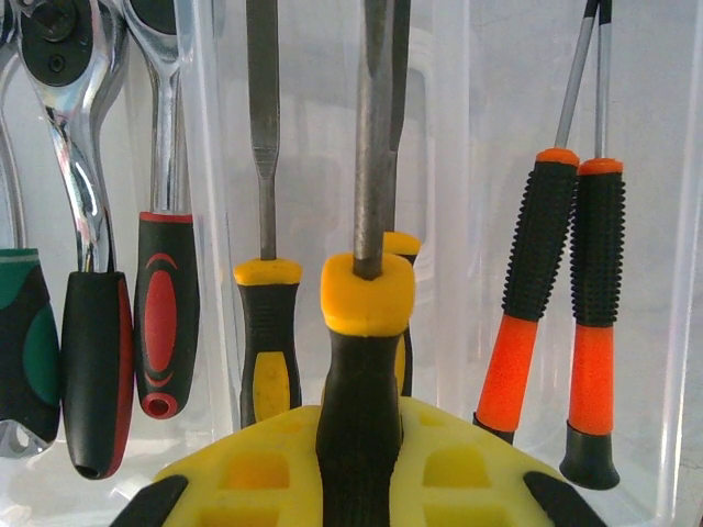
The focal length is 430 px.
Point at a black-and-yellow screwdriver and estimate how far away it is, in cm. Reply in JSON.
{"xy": [367, 291], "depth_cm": 7.2}
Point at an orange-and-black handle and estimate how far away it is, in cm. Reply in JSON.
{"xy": [167, 296], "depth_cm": 13.1}
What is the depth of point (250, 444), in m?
0.07
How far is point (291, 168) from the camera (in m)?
0.22
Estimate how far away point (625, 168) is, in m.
0.25
